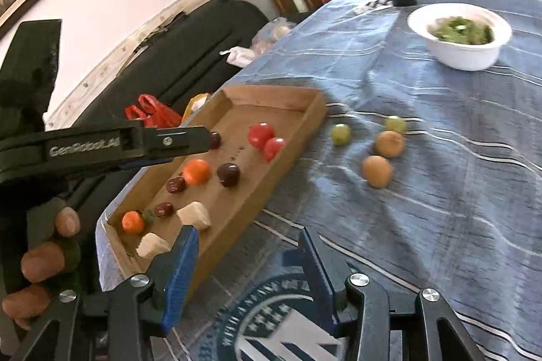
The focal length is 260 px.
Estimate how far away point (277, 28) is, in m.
1.056
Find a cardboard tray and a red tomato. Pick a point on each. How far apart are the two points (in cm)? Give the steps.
Cardboard tray: at (295, 111), depth ≈ 33.4 cm
Red tomato: at (263, 132), depth ≈ 30.1 cm
Offset across the image ≈ 5.7 cm
Depth offset = 33.4 − 30.1 = 3.3 cm
Total distance = √(offset across the image² + depth offset²) = √(5.7² + 3.3²) = 6.6 cm
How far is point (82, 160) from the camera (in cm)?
9.7
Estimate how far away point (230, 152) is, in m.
0.351
